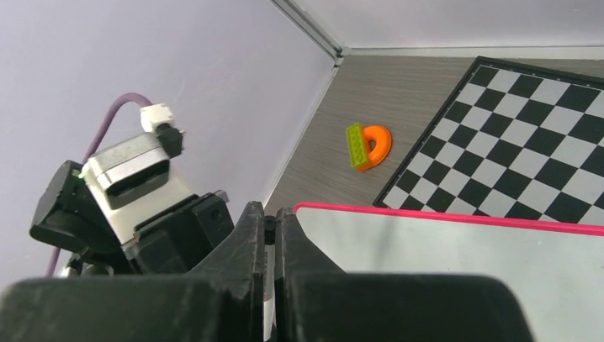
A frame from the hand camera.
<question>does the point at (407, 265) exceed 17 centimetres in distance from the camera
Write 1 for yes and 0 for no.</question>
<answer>1</answer>
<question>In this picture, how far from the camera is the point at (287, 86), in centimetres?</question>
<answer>approximately 94.0 centimetres</answer>
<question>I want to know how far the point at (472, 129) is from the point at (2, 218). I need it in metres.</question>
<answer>approximately 0.852 metres</answer>
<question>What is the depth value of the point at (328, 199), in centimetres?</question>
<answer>approximately 76.9 centimetres</answer>
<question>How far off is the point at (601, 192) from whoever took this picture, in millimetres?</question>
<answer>approximately 452 millimetres</answer>
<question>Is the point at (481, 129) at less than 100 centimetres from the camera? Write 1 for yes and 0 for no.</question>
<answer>1</answer>
